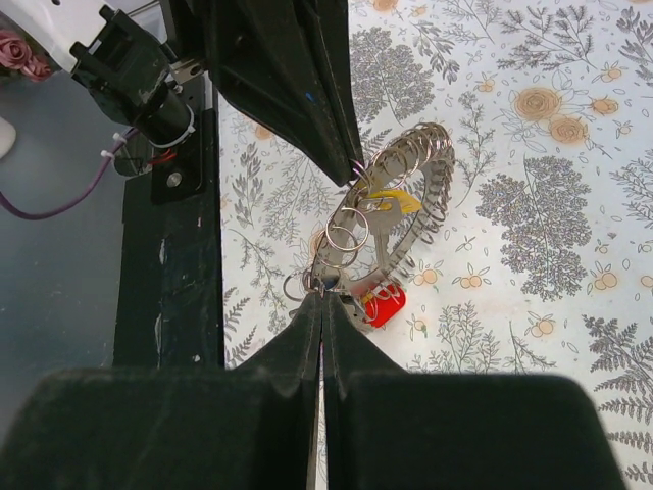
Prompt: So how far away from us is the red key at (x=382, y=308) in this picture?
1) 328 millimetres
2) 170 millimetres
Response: 1) 328 millimetres

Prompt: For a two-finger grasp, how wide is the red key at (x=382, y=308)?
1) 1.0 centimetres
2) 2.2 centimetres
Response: 2) 2.2 centimetres

